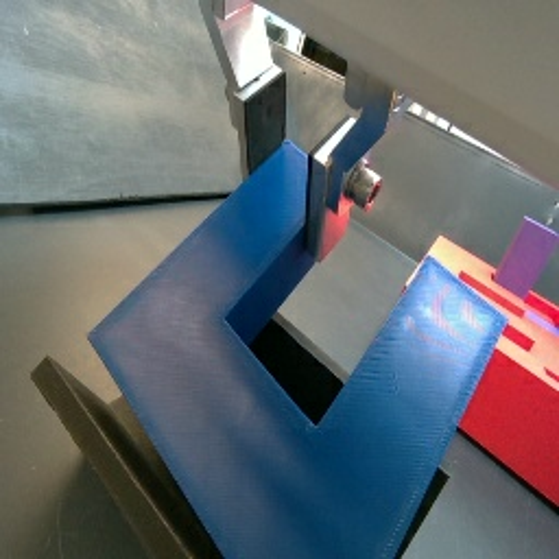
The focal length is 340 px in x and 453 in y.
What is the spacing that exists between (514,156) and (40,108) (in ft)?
0.959

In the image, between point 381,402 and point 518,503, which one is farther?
point 518,503

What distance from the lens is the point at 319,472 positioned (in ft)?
0.426

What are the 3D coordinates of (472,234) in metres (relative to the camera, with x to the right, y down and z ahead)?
(0.285, -0.048, 0.483)

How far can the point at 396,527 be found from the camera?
0.122 meters

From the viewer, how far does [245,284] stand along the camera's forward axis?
0.168 meters

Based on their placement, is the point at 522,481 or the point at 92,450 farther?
the point at 522,481

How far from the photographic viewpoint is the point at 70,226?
0.796ft

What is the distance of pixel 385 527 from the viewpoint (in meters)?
0.122

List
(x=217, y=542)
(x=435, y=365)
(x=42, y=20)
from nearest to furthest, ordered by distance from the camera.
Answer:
(x=217, y=542) < (x=435, y=365) < (x=42, y=20)

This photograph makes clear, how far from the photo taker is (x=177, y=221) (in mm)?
312

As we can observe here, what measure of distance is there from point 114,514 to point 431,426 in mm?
123

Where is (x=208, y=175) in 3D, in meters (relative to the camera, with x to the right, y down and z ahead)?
(-0.073, -0.087, 0.382)

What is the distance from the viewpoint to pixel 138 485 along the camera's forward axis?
90 mm

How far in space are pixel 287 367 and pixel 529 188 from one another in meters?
0.470

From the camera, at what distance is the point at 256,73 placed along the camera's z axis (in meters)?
0.183

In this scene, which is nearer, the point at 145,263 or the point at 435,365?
the point at 435,365

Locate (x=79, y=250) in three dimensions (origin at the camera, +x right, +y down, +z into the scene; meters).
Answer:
(-0.129, -0.015, 0.226)

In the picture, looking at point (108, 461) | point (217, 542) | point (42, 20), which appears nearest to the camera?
point (108, 461)

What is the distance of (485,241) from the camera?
477 mm

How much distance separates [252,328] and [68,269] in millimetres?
119

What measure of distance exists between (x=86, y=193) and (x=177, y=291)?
14.7 centimetres

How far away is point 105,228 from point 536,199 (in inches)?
20.44
